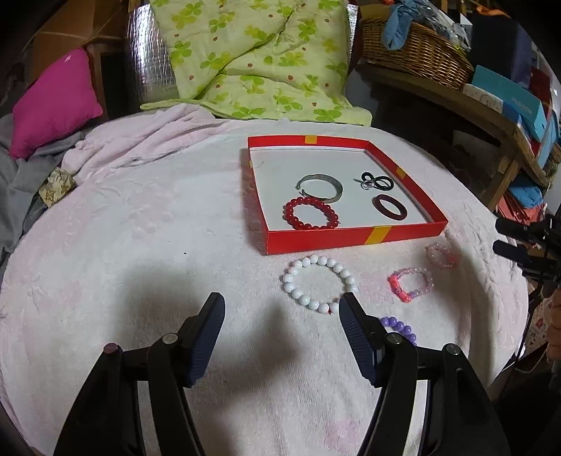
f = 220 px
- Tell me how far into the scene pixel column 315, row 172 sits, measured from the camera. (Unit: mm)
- 337 mm
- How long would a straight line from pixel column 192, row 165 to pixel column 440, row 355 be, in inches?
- 16.4 in
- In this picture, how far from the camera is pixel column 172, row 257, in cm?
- 21.5 cm
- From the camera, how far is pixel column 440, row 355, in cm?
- 6.1 cm
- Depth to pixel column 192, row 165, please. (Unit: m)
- 0.355 m
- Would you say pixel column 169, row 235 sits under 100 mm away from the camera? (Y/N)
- N
